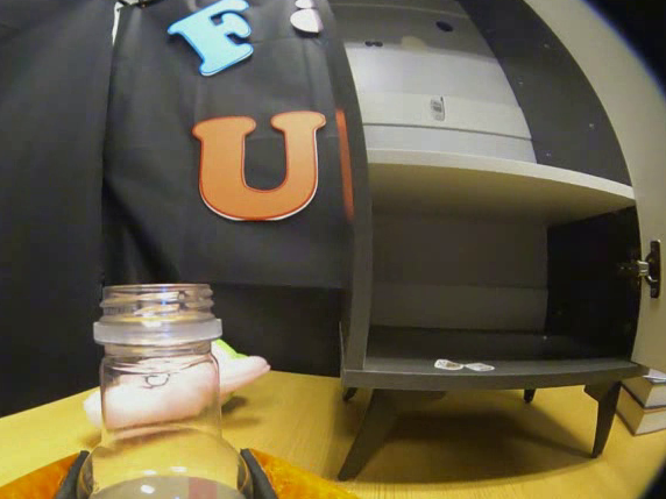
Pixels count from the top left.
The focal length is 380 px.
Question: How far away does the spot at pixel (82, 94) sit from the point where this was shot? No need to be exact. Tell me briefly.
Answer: Somewhere near 30 in.

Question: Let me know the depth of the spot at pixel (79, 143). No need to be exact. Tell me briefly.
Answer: About 29 in.

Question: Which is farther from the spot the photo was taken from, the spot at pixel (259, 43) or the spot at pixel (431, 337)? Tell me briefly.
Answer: Looks like the spot at pixel (259, 43).

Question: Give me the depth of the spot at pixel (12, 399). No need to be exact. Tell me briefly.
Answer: Depth: 21 in.

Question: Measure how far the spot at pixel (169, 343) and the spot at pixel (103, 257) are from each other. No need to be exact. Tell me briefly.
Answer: ~35 in

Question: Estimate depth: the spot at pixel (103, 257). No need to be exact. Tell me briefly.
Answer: Somewhere near 32 in.

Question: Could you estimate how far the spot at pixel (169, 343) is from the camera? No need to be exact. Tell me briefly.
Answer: Looks like 4 in.

